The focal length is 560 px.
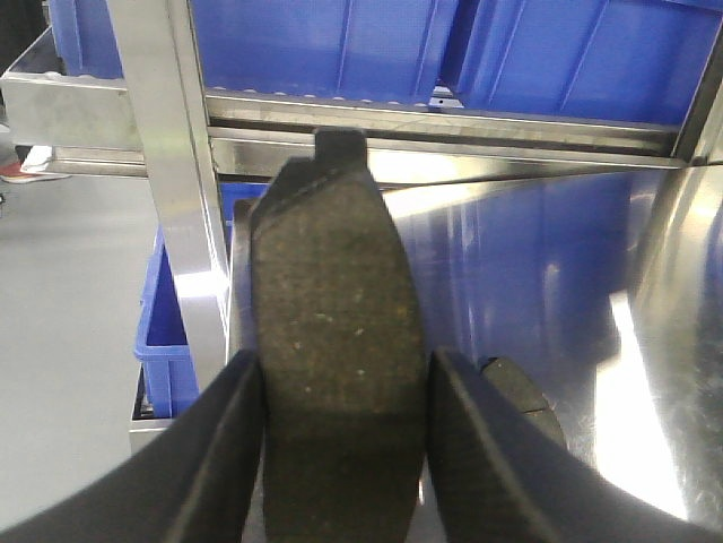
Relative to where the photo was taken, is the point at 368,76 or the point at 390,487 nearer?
the point at 390,487

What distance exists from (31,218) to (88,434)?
1017mm

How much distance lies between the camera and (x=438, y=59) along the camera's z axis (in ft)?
2.254

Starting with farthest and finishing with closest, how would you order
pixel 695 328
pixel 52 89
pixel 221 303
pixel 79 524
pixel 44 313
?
pixel 44 313 > pixel 221 303 > pixel 52 89 > pixel 695 328 > pixel 79 524

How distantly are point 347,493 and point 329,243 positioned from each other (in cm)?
5.1

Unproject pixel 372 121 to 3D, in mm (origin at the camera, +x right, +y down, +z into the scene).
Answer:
(28, -141, 624)

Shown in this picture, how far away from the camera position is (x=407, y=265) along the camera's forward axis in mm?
112

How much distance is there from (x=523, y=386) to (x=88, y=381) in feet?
4.198

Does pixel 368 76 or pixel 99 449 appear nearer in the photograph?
pixel 368 76

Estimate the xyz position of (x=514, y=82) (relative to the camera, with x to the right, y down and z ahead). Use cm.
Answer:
(20.3, -20.0, 67.9)

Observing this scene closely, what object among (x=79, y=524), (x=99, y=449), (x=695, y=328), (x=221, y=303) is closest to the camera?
(x=79, y=524)

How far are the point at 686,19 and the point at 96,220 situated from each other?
182.2cm

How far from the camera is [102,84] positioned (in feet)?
1.834

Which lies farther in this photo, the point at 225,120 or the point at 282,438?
the point at 225,120

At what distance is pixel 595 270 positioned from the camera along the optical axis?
19.65 inches

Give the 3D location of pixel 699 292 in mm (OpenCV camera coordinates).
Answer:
(299, 38, 477)

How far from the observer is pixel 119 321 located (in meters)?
1.551

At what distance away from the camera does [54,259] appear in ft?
5.830

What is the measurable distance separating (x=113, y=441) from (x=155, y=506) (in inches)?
53.01

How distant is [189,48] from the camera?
0.500 metres

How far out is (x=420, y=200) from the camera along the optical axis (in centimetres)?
59.7

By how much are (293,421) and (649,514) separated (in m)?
0.062

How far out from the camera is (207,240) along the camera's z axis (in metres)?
0.610
